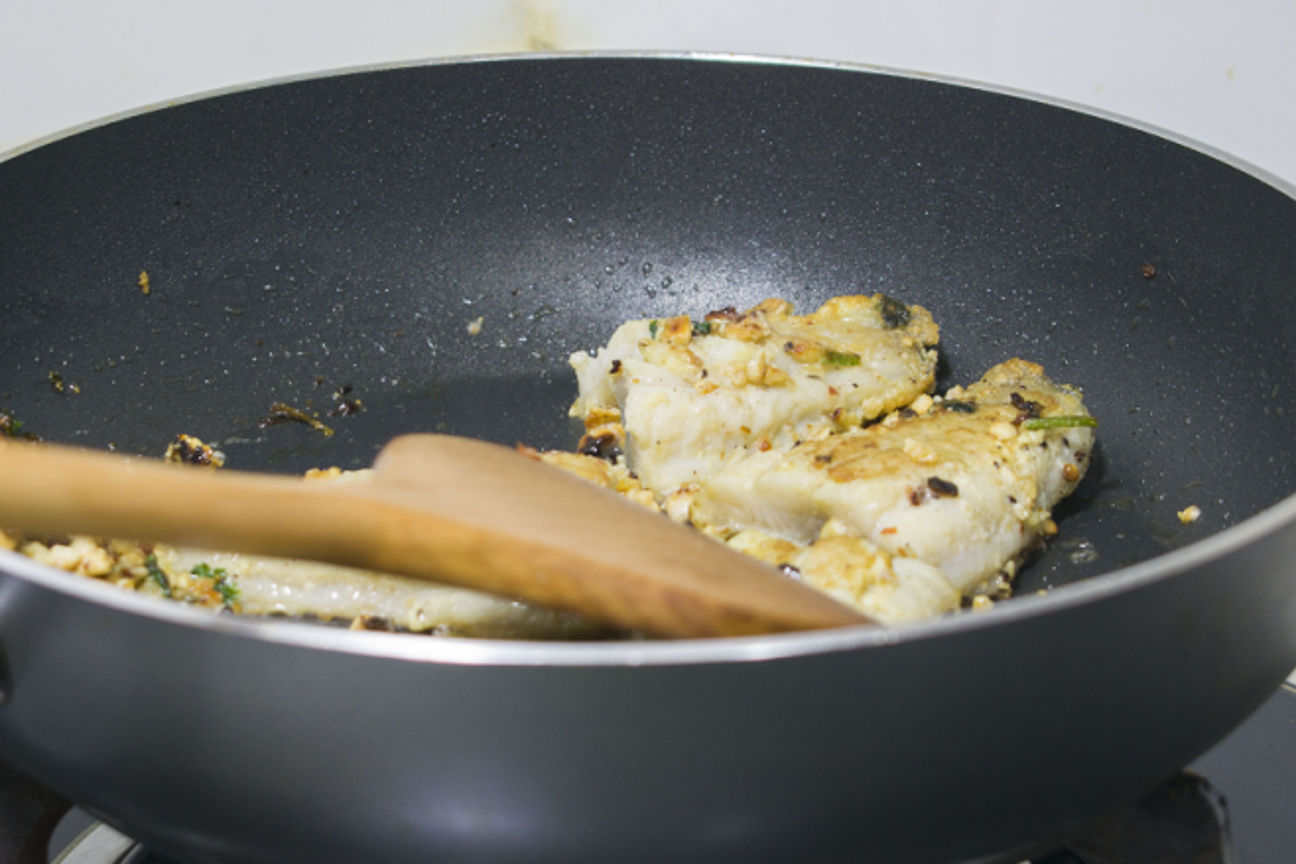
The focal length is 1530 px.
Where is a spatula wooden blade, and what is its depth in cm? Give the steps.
Pixel: (585, 546)
Endpoints: (377, 475), (869, 620)
Apparent size = √((869 - 377)² + (620 - 475)²) = 513 px
Real size ≈ 7.7 cm
Distance from the camera = focal length · real size / apparent size = 1530 · 7.7 / 513 = 23.0 cm
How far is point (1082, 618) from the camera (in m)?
0.21
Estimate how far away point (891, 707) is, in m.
0.21
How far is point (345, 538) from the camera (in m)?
0.22
